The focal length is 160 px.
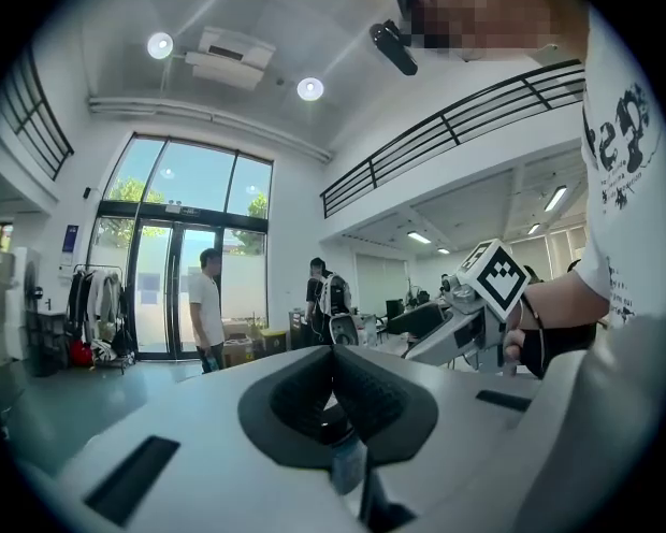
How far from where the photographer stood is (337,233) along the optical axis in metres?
3.867

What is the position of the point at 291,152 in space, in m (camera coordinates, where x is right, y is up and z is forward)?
(-1.179, 3.296, 4.033)

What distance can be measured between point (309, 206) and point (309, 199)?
0.755 ft

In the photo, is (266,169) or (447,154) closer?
(447,154)

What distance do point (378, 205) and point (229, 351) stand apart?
11.728 ft

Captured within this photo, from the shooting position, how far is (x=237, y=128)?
2.960 m

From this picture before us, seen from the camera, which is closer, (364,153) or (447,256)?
(364,153)

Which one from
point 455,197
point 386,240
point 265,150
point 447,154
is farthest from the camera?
point 386,240

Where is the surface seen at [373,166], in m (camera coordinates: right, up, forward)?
(0.864, 2.158, 3.114)

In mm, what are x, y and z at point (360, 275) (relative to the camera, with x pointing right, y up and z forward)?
(869, -290, 5088)

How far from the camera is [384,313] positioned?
18.099 ft

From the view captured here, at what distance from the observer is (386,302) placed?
5401 millimetres

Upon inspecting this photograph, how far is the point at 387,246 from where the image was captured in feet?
19.343

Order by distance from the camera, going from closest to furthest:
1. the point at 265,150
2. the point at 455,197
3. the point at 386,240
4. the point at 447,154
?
the point at 447,154
the point at 455,197
the point at 265,150
the point at 386,240

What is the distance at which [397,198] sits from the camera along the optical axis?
8.574ft

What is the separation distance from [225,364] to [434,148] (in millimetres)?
4878

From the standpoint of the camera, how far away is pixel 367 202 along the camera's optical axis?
3.124 metres

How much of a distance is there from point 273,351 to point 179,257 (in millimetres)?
2623

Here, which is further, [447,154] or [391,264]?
[391,264]

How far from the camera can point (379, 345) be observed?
4202 millimetres

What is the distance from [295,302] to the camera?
12.024 ft

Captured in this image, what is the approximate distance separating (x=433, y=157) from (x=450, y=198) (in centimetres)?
102.7

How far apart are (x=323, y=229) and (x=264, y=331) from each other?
9.307ft
